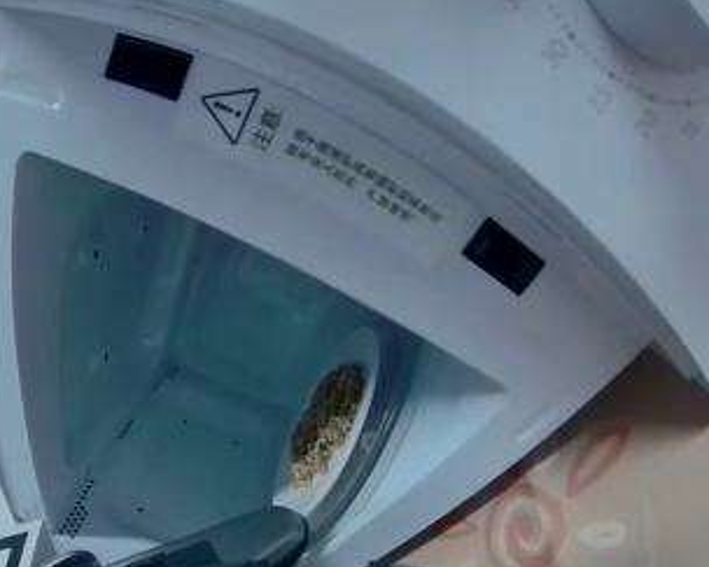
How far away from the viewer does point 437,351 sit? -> around 0.166 m
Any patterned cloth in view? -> yes
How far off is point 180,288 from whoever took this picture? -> around 0.354 m
